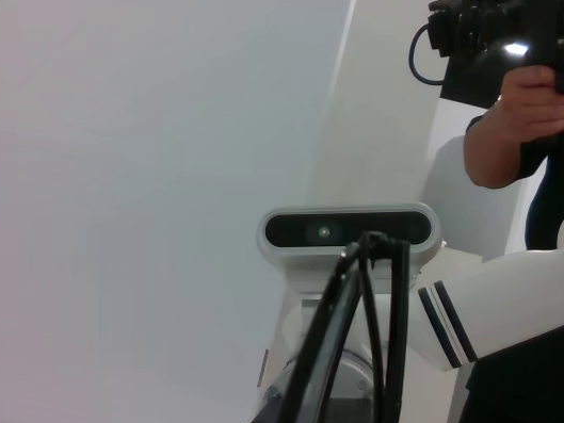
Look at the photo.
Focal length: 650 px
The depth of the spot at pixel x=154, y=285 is 725mm.
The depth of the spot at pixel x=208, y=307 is 723mm.
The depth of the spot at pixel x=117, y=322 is 722mm.
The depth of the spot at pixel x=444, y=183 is 2784mm.
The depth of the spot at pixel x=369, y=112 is 1734mm.
